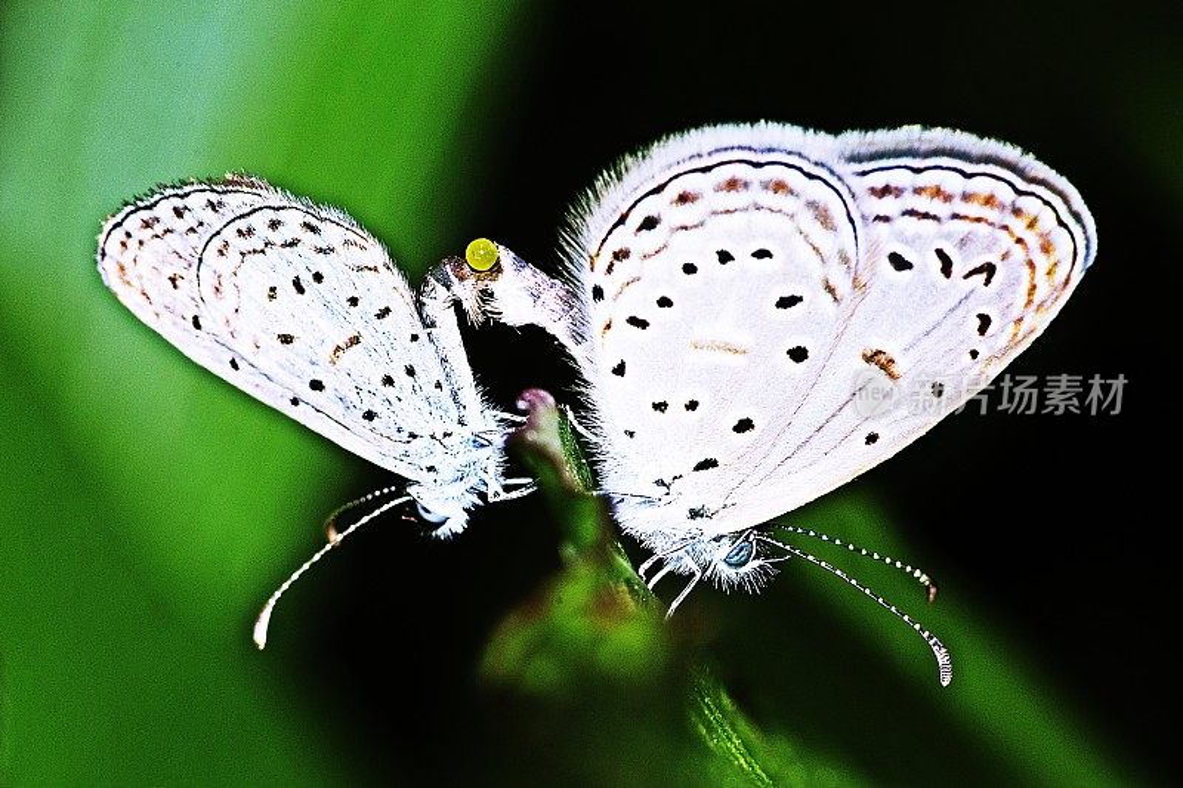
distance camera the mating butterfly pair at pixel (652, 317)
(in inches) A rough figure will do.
2 inches
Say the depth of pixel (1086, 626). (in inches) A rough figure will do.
2 inches
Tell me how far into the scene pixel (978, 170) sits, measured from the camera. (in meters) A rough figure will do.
0.04 meters
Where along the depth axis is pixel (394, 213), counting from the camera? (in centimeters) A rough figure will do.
4 centimeters
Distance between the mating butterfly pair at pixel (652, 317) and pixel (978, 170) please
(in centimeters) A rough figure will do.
1 centimeter
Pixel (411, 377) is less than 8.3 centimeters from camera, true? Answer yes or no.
Yes
